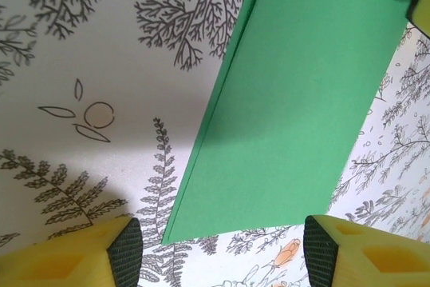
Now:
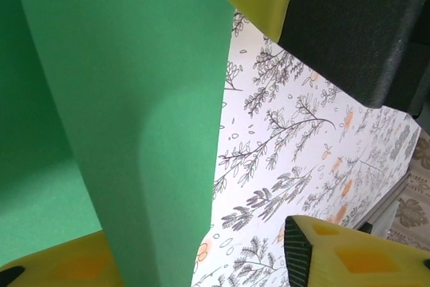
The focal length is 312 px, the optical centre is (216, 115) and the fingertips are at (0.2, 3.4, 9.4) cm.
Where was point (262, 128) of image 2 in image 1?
[387, 140]
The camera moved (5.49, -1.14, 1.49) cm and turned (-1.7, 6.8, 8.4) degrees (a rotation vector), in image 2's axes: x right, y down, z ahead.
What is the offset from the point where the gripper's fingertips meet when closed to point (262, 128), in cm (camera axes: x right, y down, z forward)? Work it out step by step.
In image 1: (387, 140)
Lens distortion: small
With the camera's turn undone = (387, 140) rotated by (1.7, -6.8, -8.4) degrees = (343, 108)
Shift in x = 343 - 262 = 81 px
Pixels from centre = 343 - 216 = 127 px
Depth = (focal length * move right - pixels from centre * move ahead) / shift = (312 * 5.49 - 127 * 1.49) / 81 = (1712.88 - 189.23) / 81 = 1523.65 / 81 = 18.8 cm
Right of the camera = (x - centre x) * depth / focal length = (262 - 216) * 18.8 / 312 = 2.8 cm
Down from the camera = (y - centre y) * depth / focal length = (128 - 115) * 18.8 / 312 = 0.8 cm
Offset = (right, down, depth) - fingertips = (2.8, 0.8, 18.8) - (0.2, 3.4, 9.4) = (2.6, -2.6, 9.4) cm
If I closed now, would that point be between the fingertips? no
